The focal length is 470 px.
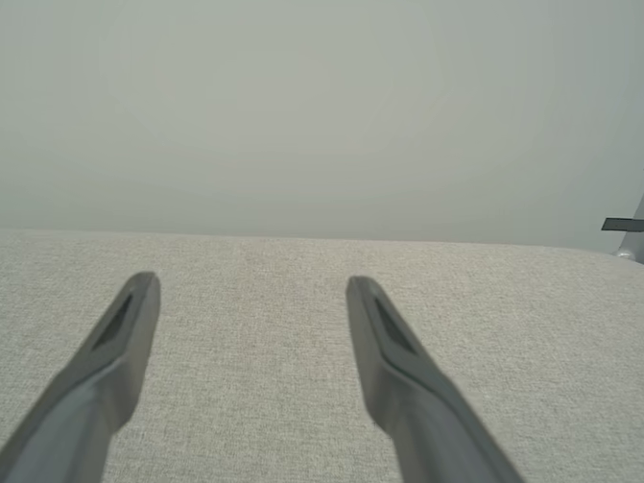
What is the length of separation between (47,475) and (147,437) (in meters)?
0.221

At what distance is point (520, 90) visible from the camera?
0.624m

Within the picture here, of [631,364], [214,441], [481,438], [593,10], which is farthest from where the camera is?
[593,10]

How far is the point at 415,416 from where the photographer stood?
0.078 m

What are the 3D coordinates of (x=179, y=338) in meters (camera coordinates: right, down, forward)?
(-0.101, 0.070, 0.323)

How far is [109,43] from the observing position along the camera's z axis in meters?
0.571

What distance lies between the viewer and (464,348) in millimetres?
350

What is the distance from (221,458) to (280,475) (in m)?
0.033

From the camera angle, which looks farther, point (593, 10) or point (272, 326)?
point (593, 10)

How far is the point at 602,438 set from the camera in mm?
298

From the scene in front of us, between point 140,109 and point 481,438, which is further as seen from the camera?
point 140,109

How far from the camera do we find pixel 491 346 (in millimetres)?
357

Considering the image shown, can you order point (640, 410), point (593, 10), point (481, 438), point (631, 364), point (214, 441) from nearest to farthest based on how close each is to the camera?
1. point (481, 438)
2. point (214, 441)
3. point (640, 410)
4. point (631, 364)
5. point (593, 10)

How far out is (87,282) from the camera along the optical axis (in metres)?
0.373

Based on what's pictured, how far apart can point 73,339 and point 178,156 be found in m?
0.397

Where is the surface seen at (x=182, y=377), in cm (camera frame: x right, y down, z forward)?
(-8.9, 8.8, 29.2)

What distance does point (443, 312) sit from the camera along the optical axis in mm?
385

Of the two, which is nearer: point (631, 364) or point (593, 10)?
point (631, 364)

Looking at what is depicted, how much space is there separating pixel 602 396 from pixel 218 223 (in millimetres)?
524

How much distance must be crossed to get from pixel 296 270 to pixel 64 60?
447 millimetres

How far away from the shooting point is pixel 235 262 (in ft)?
1.396

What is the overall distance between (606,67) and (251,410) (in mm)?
588

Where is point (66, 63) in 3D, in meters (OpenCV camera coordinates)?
(-0.341, -0.240, 0.583)
